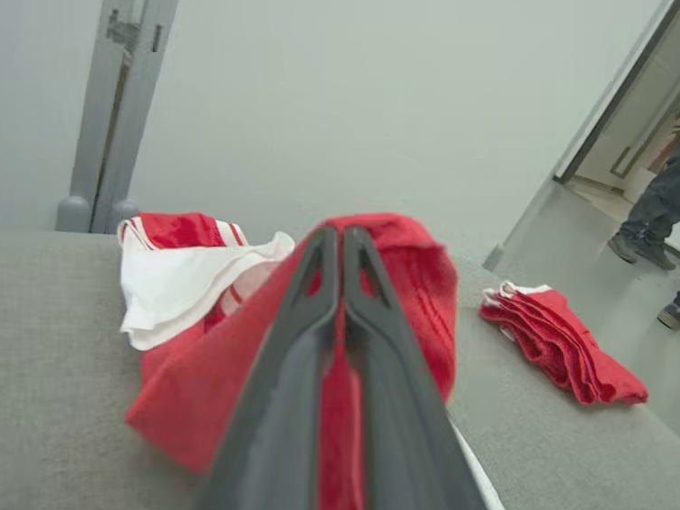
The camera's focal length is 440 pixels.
Operator: How far from the camera would you say the surface at (431, 3) is? Use centimetres.
Robot: Depth: 68.6 cm.
Operator: How far is the surface at (179, 284) away from the surface at (128, 183)? Use centimetres.
Robot: ~43.0 cm
Operator: Which is at less depth: the surface at (128, 183) or the surface at (69, 102)?
Robot: The surface at (69, 102) is in front.
Operator: Kindly provide the distance between the surface at (431, 3) and the surface at (164, 346). Use centimetres.
Robot: Estimated: 68.5 cm.
Operator: How far off is the surface at (553, 55) from whoever took this picture? Use centimetres.
Robot: Maybe 88.8 cm.
Operator: How far into the scene is the surface at (179, 284), counting from the camera? Use centimetres.
Robot: It's about 29.1 cm away.
